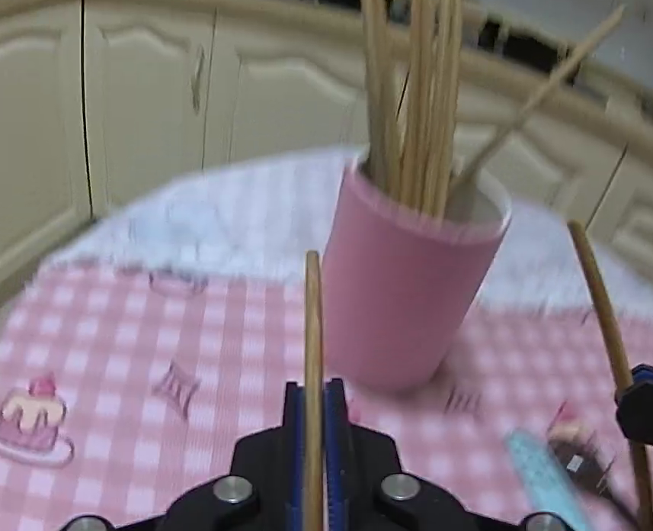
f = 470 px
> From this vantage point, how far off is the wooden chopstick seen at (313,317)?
14.1 cm or so.
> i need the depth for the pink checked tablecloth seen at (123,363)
23.0 cm from the camera.
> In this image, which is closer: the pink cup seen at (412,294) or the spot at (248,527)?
It looks like the spot at (248,527) is nearer.
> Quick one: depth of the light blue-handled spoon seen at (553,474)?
Roughly 22.3 cm.
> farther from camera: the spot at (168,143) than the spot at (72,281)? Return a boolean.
true
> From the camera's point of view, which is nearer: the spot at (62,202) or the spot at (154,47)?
Should be the spot at (154,47).
